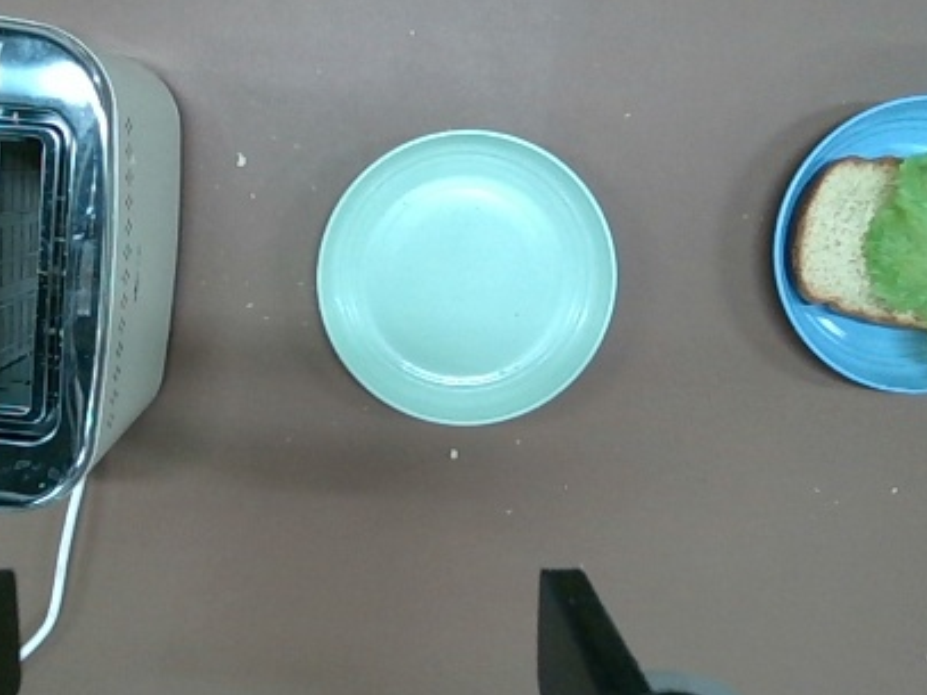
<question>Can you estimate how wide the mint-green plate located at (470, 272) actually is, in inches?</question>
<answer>Roughly 7.8 in</answer>
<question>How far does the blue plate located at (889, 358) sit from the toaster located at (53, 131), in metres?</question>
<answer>Roughly 0.558 m</answer>
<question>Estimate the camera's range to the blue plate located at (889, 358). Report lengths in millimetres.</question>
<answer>Roughly 598 mm</answer>
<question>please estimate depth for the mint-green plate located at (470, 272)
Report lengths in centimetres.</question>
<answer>Roughly 60.3 cm</answer>
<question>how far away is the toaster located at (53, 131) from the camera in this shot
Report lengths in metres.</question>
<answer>Roughly 0.424 m</answer>
